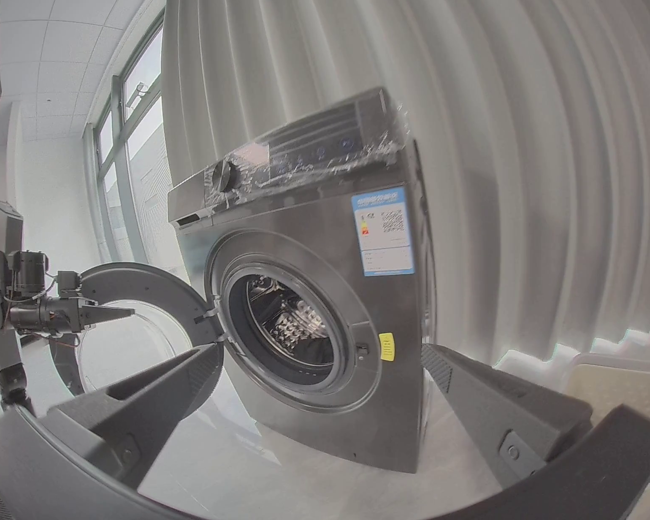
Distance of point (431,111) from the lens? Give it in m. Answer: 0.518
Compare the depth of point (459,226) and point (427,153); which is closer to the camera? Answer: point (427,153)
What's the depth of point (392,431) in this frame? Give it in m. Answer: 0.389
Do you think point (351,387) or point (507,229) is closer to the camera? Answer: point (351,387)
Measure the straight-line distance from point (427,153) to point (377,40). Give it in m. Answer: 0.406
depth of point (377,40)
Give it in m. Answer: 0.473
